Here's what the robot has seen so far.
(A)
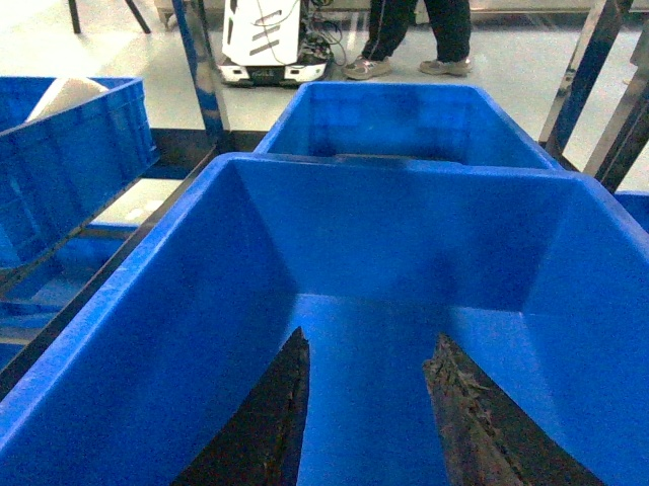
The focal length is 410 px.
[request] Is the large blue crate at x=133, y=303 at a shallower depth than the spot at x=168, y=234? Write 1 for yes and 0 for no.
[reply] 1
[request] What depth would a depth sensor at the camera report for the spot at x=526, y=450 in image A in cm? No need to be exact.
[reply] 6 cm
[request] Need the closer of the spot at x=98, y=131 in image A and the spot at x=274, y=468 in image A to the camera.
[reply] the spot at x=274, y=468 in image A
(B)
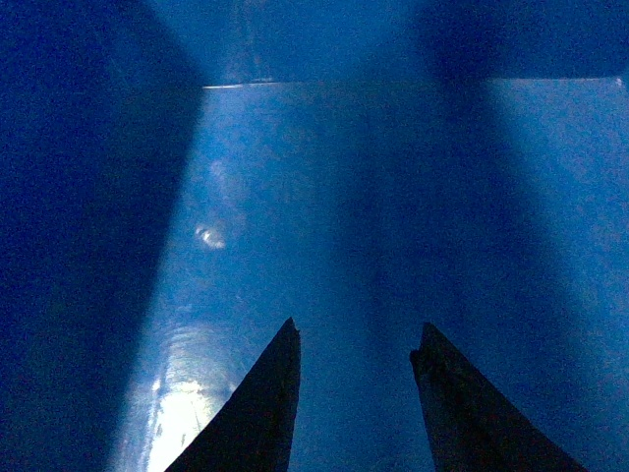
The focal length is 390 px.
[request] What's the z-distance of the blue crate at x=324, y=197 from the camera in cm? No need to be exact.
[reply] 24 cm
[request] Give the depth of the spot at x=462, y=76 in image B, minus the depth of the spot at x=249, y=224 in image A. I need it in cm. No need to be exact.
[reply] -15 cm
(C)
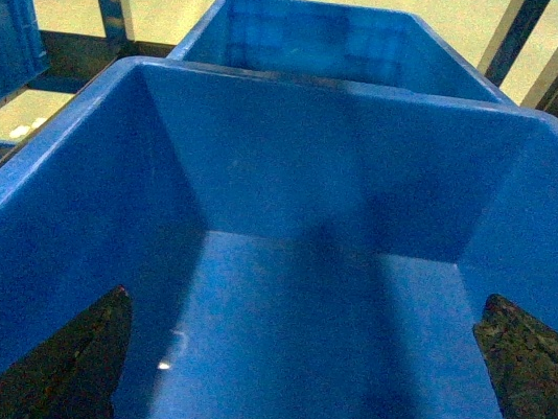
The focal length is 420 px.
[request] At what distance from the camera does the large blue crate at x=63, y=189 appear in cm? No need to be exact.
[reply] 24 cm
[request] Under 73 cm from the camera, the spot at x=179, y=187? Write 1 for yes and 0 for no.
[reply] 1
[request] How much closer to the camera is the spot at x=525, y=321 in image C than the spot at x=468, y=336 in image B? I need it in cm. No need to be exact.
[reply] 11 cm
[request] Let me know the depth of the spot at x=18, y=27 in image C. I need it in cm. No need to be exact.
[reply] 66 cm
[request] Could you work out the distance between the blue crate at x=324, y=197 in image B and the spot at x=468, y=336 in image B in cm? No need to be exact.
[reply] 11 cm
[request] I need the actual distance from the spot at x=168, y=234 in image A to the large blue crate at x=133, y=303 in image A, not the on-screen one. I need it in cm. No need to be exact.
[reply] 6 cm
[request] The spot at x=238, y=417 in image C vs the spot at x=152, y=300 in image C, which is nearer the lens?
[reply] the spot at x=238, y=417 in image C
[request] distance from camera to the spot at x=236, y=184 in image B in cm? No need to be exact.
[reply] 25 cm
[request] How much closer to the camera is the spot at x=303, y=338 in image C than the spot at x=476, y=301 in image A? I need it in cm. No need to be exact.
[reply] 11 cm
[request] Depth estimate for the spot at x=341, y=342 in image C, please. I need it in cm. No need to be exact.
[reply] 35 cm
